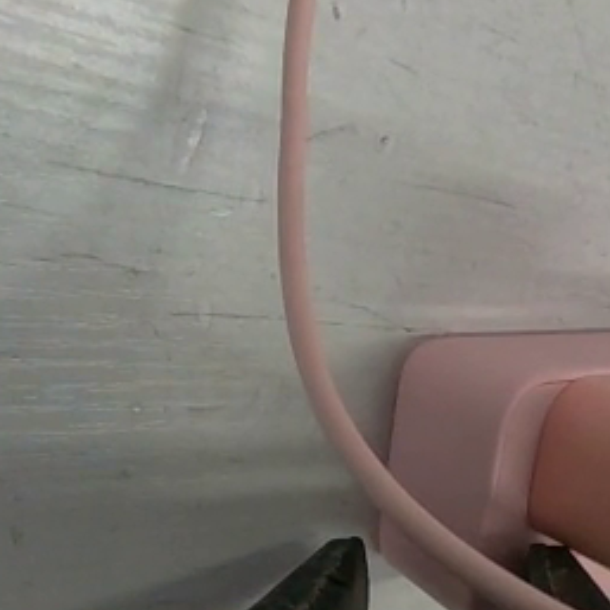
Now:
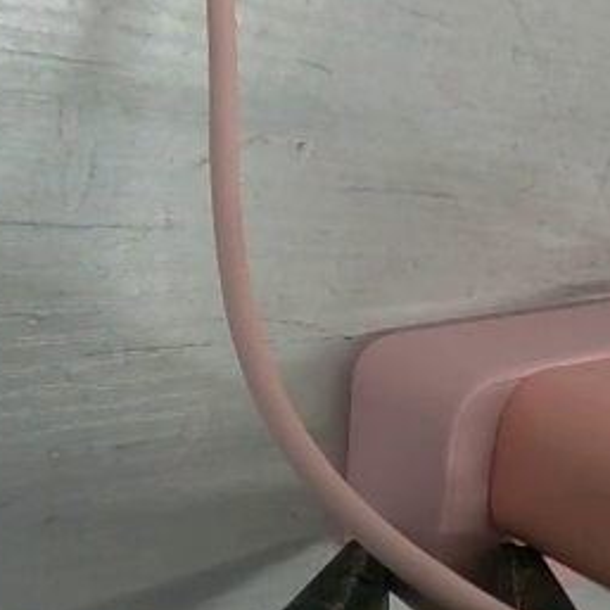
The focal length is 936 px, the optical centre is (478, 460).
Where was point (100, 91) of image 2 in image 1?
[217, 64]
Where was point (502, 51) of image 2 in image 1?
[564, 75]
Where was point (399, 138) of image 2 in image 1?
[470, 144]
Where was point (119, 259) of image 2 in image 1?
[215, 225]
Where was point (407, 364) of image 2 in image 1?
[466, 354]
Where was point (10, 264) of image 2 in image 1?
[119, 216]
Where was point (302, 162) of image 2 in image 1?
[384, 155]
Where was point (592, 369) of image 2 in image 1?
out of view
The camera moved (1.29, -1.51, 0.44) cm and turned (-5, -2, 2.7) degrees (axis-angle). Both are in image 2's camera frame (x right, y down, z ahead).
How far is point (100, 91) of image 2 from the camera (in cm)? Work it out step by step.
Match in image 1: (217, 64)
Lens distortion: small
Corrected for the turn = (217, 64) rotated by (5, 2, -2.7) degrees = (221, -19)
Parallax in x = 221 - 100 = 121 px
Pixels from centre = 221 - 478 = -257 px
Depth = (focal length × move right - pixels from centre × move ahead) / parallax = (936 × 1.29 - (-257) × 0.44) / 121 = (1207.44 - (-113.08)) / 121 = 1320.52 / 121 = 10.9 cm
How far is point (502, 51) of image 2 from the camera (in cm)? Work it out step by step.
Match in image 1: (564, 75)
Lens distortion: small
Corrected for the turn = (564, 75) rotated by (5, 2, -2.7) degrees = (580, -31)
Parallax in y = -31 - 51 = -82 px
Pixels from centre = -31 - 460 = -491 px
Depth = (focal length × move down - pixels from centre × move ahead) / parallax = (936 × (-1.51) - (-491) × 0.44) / (-82) = (-1413.36 - (-216.04)) / (-82) = -1197.32 / (-82) = 14.6 cm
